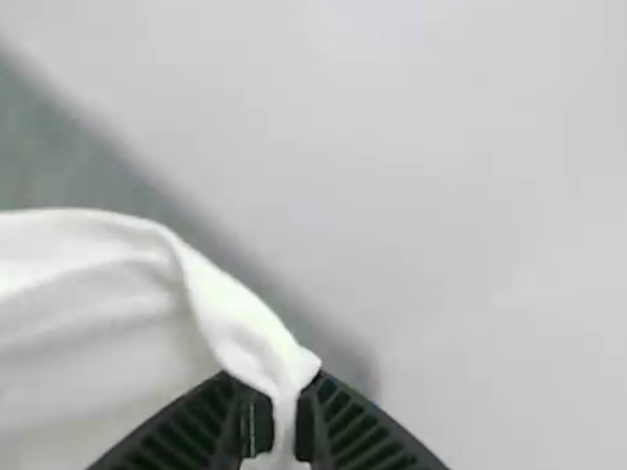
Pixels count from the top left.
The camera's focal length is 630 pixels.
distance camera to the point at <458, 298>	664 mm
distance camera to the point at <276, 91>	516 mm
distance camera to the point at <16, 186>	441 mm
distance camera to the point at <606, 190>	557 mm
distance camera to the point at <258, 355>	128 mm
